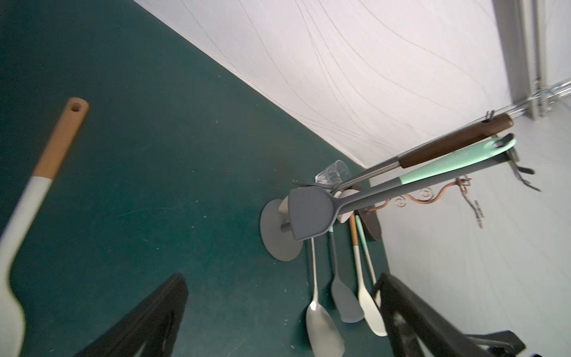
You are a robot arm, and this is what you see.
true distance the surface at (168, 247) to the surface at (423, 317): 341 millimeters
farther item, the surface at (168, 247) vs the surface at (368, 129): the surface at (368, 129)
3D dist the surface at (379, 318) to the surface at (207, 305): 486 millimeters
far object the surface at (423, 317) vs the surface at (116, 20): the surface at (116, 20)
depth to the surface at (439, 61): 542 millimeters
